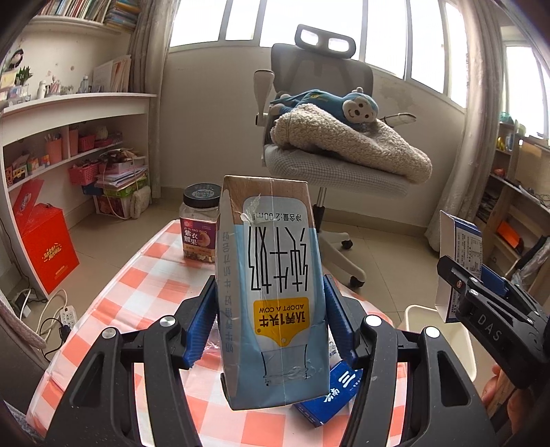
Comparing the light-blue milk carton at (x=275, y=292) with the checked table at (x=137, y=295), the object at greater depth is the checked table.
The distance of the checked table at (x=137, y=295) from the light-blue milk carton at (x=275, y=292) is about 40.3 centimetres.
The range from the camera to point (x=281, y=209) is 10.7 centimetres.
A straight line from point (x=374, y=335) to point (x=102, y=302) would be 47.3 centimetres long.
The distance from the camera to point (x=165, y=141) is 119.8 centimetres.
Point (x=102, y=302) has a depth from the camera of 31.5 centimetres.
